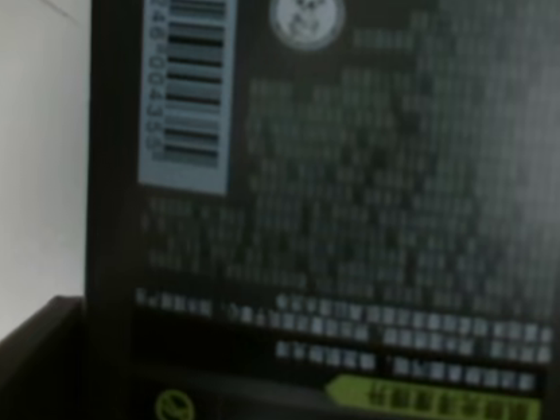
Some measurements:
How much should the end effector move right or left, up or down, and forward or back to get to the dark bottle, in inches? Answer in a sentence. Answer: Shift 0.1 inches to the right, 1.5 inches up and 0.7 inches back.
